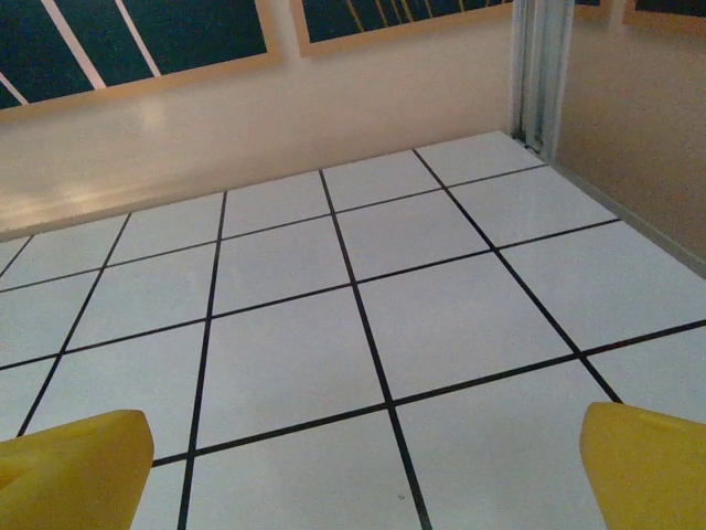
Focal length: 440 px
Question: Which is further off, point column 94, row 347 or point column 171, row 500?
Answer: Point column 94, row 347

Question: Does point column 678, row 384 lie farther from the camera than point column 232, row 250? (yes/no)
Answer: No

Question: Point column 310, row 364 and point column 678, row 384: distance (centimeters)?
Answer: Around 18.1 cm

